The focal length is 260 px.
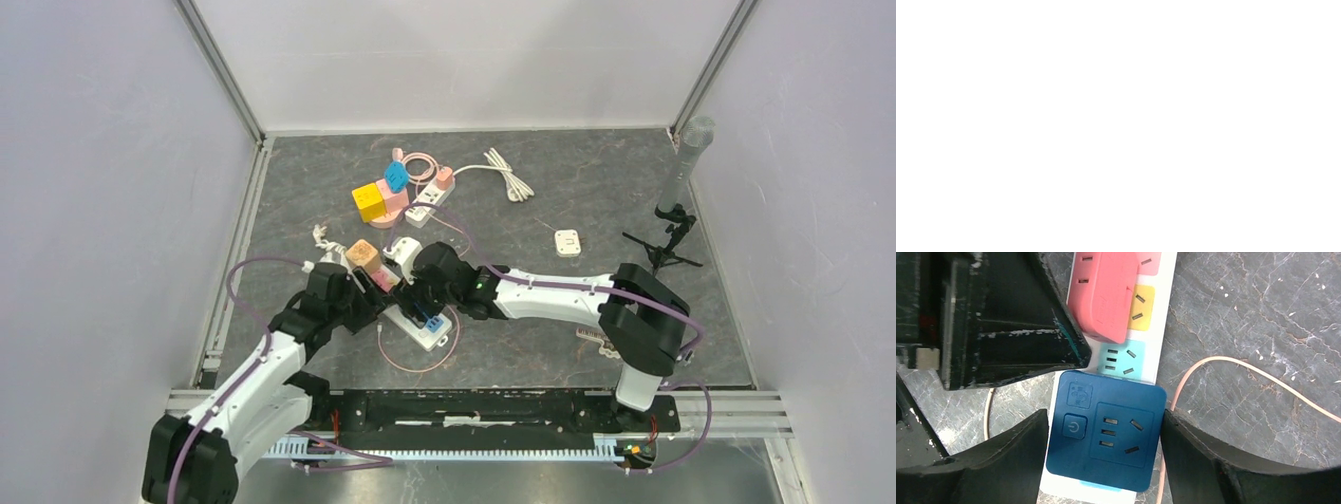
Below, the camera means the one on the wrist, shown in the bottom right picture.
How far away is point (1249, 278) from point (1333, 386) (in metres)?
0.11

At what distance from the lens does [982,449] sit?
3.35 inches

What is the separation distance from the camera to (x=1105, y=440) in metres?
0.14

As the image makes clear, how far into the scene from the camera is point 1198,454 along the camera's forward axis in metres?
0.09

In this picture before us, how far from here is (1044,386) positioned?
228mm

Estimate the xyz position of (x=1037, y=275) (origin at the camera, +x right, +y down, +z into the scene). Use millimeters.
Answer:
(-35, -45, 110)

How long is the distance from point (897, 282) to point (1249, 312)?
232mm

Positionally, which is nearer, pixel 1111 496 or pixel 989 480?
pixel 989 480

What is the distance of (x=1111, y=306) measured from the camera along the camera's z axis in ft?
0.52

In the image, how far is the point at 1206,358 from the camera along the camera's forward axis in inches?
8.76

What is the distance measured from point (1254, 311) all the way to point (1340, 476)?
21.1cm

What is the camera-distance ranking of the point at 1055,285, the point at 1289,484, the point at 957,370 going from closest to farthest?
the point at 1289,484
the point at 957,370
the point at 1055,285

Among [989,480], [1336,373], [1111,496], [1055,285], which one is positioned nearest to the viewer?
[989,480]

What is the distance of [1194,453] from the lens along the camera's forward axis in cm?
9.0

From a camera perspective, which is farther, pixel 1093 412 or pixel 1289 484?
pixel 1093 412

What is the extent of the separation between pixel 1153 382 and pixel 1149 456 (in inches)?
2.79

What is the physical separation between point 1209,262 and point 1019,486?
8.72 inches

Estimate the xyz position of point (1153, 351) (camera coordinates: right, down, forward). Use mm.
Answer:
(26, -20, 194)

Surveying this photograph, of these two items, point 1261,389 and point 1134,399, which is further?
point 1261,389

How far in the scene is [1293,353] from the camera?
22.0 centimetres

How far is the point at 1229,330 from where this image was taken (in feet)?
0.73

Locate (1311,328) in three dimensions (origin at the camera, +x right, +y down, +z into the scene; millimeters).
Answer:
(161, -41, 220)

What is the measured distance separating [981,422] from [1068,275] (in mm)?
157
